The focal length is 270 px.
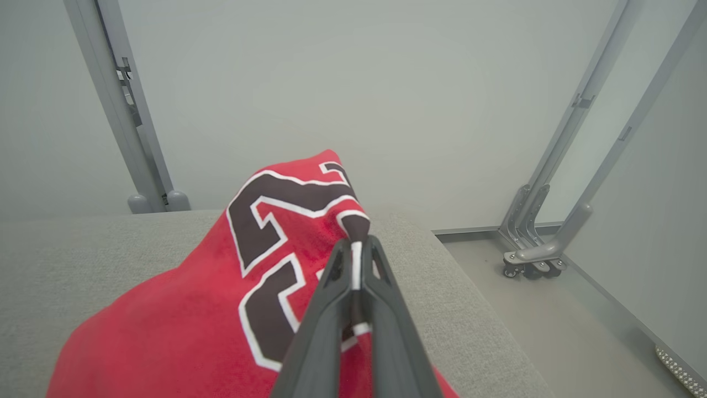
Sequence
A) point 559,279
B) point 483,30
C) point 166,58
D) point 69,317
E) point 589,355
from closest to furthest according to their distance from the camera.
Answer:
point 69,317, point 166,58, point 483,30, point 589,355, point 559,279

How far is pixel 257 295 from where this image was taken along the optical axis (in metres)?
0.104

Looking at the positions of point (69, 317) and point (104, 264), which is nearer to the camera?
point (69, 317)

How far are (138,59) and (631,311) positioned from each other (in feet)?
3.858

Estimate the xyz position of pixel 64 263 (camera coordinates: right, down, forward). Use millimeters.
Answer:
(-277, 63, 253)

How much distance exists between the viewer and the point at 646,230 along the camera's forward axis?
0.599m

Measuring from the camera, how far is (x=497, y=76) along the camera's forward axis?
62.1 centimetres

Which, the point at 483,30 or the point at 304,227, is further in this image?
the point at 483,30

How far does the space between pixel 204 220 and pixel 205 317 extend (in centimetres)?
26.2

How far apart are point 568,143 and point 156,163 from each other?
1017 millimetres

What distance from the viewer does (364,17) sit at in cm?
50.1

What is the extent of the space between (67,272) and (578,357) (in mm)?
940

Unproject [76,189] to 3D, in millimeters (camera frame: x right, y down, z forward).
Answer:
(-564, -19, 543)

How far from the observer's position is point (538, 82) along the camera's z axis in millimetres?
649

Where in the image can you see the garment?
(182, 326)

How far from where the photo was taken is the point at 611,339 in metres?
0.664

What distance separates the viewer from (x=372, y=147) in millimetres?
656

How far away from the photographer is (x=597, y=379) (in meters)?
0.585
